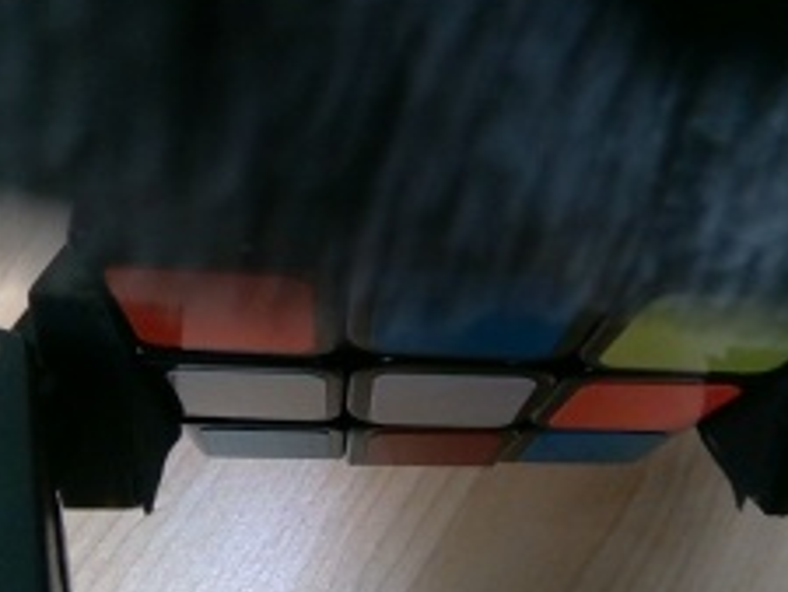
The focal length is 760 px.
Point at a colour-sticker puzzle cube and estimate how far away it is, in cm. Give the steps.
Pixel: (425, 397)
Edge pixels: (137, 360), (743, 387)
Span in pixels = sqrt((743 - 137)**2 + (387 - 360)**2) = 607 px
Real span ~ 5.7 cm
Depth = focal length * real span / span in pixels = 760 * 5.7 / 607 = 7.1 cm
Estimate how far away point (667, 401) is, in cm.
7.4
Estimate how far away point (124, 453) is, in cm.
7.6
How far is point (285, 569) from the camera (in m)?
0.133
